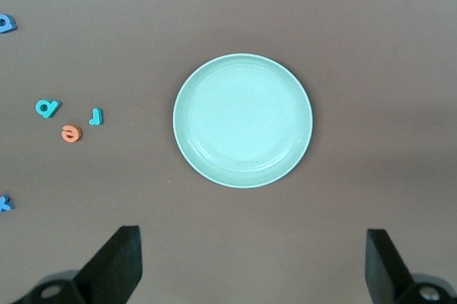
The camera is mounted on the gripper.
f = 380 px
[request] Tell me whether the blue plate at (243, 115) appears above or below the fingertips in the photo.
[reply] above
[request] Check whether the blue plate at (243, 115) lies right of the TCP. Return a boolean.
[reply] false
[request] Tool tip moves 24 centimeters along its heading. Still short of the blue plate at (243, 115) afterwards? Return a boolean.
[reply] true
